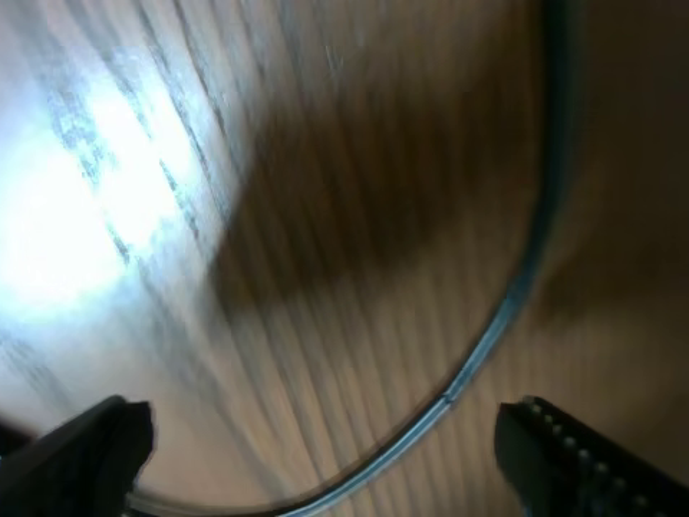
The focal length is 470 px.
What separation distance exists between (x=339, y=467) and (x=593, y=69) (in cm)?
12.6

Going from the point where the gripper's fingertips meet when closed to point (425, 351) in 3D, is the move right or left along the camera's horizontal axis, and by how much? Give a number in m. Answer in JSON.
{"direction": "right", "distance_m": 0.026}

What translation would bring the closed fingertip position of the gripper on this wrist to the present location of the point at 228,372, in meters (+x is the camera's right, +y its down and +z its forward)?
(-0.027, -0.003, 0.031)

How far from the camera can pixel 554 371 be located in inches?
5.11

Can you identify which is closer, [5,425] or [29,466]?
[29,466]

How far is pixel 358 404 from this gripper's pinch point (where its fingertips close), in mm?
40

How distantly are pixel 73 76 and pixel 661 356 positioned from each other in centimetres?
15.8

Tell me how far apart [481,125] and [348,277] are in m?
0.045

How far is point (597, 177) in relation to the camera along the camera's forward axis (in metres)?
0.104

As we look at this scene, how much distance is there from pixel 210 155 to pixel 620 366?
12.1 centimetres

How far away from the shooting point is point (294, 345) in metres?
0.122

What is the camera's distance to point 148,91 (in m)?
0.090

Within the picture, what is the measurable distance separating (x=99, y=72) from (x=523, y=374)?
12.5 cm

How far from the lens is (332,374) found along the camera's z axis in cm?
12.7

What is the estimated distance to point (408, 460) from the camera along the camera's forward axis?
0.145 meters

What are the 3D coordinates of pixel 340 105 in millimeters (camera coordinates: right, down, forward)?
(-1, -31, 94)

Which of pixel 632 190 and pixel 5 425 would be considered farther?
pixel 5 425

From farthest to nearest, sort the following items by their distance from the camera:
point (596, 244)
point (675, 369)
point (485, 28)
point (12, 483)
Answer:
point (675, 369) > point (596, 244) > point (485, 28) > point (12, 483)

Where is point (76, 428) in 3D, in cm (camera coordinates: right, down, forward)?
(-4.4, 2.8, 7.5)

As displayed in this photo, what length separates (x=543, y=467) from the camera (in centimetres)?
8.5

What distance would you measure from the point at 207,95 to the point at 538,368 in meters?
0.108

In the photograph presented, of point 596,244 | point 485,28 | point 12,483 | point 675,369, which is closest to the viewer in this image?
point 12,483

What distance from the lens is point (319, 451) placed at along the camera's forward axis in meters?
0.142

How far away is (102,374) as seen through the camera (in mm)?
124

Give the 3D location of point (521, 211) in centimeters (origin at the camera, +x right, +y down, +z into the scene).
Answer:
(4.0, -1.0, 10.7)

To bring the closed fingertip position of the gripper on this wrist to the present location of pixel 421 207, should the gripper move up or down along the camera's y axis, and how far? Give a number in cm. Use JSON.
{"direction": "up", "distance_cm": 4.5}

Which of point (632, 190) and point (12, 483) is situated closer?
point (12, 483)
